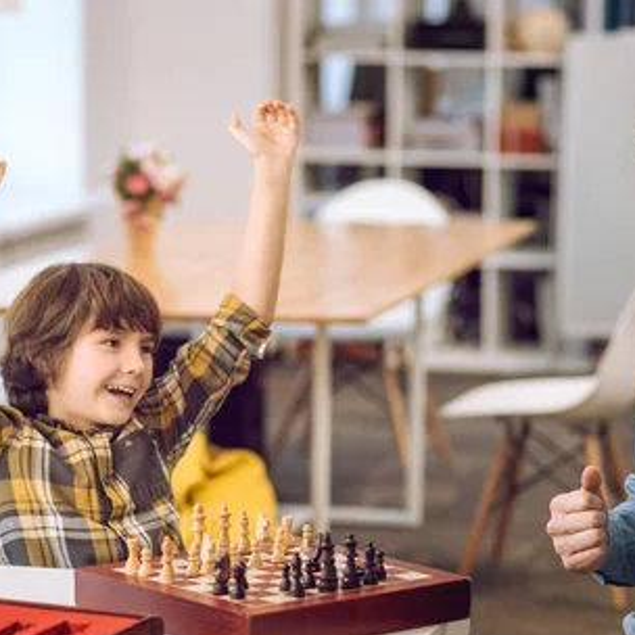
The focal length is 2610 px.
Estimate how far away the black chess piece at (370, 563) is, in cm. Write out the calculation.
Edges: (371, 541), (371, 585)
True size ~ 5.1 cm
Size in the image = 585 - 541 = 44 px
Depth = focal length * true size / size in the image = 2610 * 5.1 / 44 = 302.5 cm
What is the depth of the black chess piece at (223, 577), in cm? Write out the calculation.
Edges: (224, 553), (221, 595)
True size ~ 4.9 cm
Size in the image = sqrt((224 - 221)**2 + (595 - 553)**2) = 42 px
Depth = focal length * true size / size in the image = 2610 * 4.9 / 42 = 304.5 cm
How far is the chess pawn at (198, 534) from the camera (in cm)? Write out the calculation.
Edges: (199, 505), (194, 570)
True size ~ 8.0 cm
Size in the image = sqrt((199 - 194)**2 + (570 - 505)**2) = 65 px
Depth = focal length * true size / size in the image = 2610 * 8.0 / 65 = 321.2 cm
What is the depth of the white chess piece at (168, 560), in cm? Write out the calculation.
Edges: (168, 537), (167, 584)
True size ~ 5.6 cm
Size in the image = sqrt((168 - 167)**2 + (584 - 537)**2) = 47 px
Depth = focal length * true size / size in the image = 2610 * 5.6 / 47 = 311.0 cm
